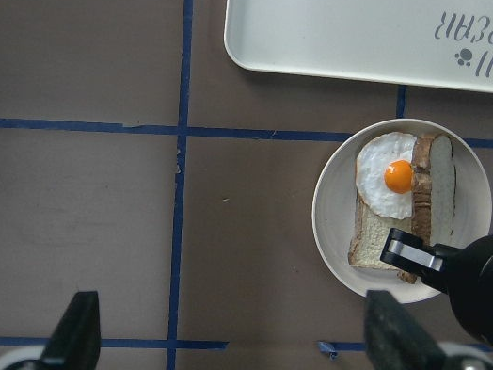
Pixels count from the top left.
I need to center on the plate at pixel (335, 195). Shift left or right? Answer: Right.
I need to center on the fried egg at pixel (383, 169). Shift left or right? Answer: Right.
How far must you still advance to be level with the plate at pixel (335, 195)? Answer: 31.9 cm.
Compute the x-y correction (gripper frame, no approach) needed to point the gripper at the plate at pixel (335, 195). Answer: Right 14.0 cm and down 3.3 cm.
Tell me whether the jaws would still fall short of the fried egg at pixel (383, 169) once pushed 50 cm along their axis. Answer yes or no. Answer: No.
